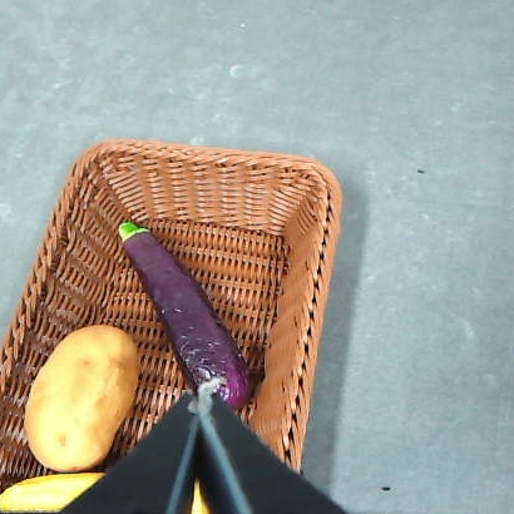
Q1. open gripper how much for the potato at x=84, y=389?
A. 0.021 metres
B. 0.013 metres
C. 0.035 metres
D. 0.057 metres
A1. D

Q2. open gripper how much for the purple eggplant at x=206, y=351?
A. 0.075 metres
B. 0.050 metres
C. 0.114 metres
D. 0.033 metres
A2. D

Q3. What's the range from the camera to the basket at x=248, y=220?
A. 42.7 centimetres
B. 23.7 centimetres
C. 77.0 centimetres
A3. A

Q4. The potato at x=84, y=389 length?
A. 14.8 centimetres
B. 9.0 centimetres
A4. B

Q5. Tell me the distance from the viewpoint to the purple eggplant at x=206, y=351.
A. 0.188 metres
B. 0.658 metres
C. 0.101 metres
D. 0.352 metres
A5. D

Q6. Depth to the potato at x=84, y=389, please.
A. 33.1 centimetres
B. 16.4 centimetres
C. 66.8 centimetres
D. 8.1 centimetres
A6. A

